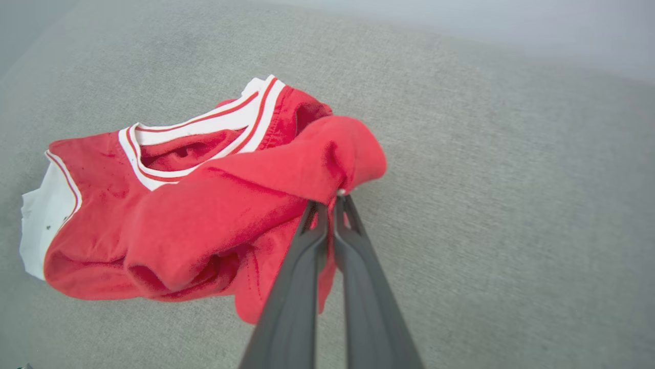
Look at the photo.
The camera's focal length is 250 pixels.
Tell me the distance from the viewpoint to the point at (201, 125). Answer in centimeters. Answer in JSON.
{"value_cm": 19.2}
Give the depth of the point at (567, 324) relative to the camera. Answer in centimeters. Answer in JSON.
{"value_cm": 15.8}
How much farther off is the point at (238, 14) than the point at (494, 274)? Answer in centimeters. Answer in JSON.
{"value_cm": 16.9}
